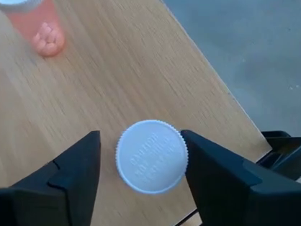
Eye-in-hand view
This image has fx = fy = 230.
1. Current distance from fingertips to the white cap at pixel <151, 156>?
0.024 meters
